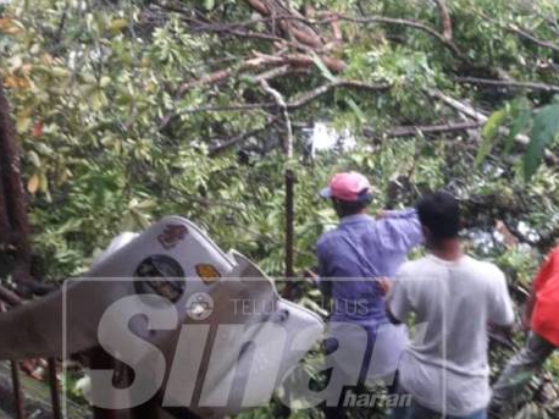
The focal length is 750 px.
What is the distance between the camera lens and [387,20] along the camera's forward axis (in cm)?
634

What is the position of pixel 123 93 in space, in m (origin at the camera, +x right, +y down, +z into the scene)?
(-0.95, -0.71, 4.52)

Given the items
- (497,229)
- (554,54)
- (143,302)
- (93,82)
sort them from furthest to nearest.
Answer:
(554,54) → (497,229) → (93,82) → (143,302)

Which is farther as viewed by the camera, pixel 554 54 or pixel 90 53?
pixel 554 54

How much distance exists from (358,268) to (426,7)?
13.6 feet

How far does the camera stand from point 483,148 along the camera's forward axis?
186cm

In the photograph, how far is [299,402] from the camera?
3594 millimetres

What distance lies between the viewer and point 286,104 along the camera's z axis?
18.6ft

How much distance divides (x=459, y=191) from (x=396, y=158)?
53 centimetres

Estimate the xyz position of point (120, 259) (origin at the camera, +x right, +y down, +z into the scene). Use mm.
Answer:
(-299, 94, 1399)

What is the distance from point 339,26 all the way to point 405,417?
15.0 ft

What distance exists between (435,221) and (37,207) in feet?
11.4

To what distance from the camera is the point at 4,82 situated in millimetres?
4417

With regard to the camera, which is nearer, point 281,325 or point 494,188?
point 281,325

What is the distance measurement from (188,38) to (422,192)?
86.4 inches

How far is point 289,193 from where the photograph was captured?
11.4 feet

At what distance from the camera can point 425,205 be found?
265cm

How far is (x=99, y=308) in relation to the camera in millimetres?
1407

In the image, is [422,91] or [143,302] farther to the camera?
[422,91]

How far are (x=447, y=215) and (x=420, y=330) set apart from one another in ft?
1.61

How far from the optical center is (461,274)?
267 centimetres

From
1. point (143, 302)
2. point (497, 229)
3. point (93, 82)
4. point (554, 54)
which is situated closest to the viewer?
point (143, 302)

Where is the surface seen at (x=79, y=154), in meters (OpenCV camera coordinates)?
(-1.32, -0.36, 4.89)
